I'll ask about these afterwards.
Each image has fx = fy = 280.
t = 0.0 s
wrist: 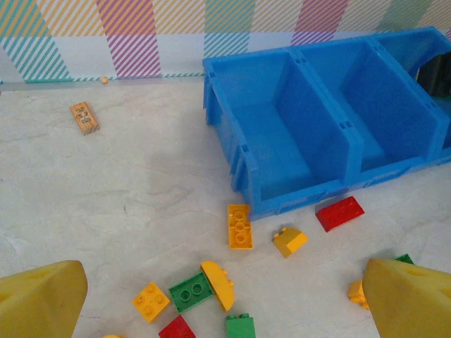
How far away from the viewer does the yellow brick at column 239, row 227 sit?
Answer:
38.9 cm from the camera.
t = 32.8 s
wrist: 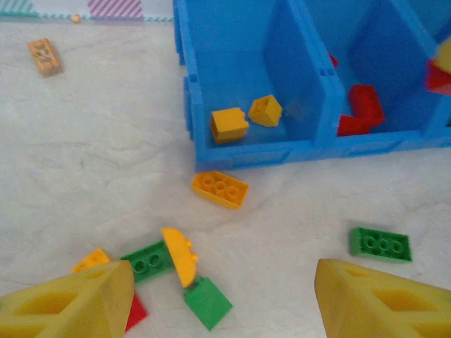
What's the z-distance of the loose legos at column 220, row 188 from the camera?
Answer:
Maybe 33.6 cm.
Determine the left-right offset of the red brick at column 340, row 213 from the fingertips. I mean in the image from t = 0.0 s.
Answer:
Roughly 17.5 cm to the right.
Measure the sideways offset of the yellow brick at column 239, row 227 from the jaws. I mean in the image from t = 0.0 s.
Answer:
Estimate: 2.6 cm to the right.
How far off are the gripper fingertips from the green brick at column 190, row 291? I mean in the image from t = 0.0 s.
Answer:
27.9 cm away.
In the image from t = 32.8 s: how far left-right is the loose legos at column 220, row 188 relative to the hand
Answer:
Roughly 0.2 cm to the left for the loose legos at column 220, row 188.
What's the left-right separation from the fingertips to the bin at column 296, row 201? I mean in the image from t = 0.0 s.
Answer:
My estimate is 10.2 cm to the right.
